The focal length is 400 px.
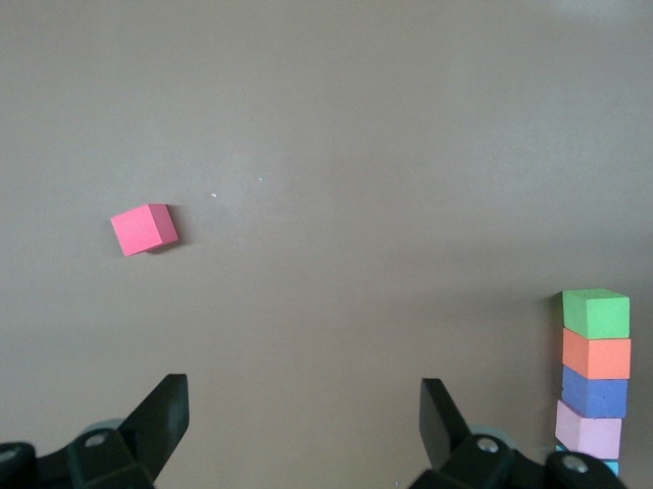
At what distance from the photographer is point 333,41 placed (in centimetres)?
58.7

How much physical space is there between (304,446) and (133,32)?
2.312ft

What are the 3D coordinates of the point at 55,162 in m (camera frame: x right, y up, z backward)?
(-0.429, 0.136, -0.614)

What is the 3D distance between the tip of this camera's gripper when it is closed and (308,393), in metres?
0.505

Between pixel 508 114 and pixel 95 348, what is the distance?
749 mm

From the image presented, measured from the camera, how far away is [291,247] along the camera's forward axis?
2.023 feet

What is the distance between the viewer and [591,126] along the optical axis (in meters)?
0.590

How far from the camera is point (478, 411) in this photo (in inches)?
24.97

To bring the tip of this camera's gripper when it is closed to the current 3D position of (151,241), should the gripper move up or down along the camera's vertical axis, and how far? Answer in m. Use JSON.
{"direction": "up", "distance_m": 0.072}

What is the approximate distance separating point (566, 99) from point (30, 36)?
0.816 m

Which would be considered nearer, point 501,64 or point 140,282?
point 501,64

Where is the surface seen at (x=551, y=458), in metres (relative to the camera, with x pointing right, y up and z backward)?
(0.058, -0.055, -0.102)

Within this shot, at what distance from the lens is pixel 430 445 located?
134 millimetres

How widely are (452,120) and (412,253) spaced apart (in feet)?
0.685

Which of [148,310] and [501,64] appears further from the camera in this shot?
[148,310]

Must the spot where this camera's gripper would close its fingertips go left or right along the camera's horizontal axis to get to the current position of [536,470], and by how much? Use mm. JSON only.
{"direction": "right", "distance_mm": 64}

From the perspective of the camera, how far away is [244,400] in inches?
25.28

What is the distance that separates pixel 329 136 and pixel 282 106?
84mm

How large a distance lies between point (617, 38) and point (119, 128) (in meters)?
0.758

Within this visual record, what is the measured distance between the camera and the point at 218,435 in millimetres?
649

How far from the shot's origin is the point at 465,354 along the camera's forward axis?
62.6cm

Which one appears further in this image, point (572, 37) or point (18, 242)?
point (18, 242)

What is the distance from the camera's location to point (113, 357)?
0.641 m

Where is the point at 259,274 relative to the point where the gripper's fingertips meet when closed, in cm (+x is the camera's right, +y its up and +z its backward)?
(-10.0, 2.2, -45.8)

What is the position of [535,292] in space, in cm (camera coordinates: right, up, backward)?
(32.1, -6.9, -61.5)
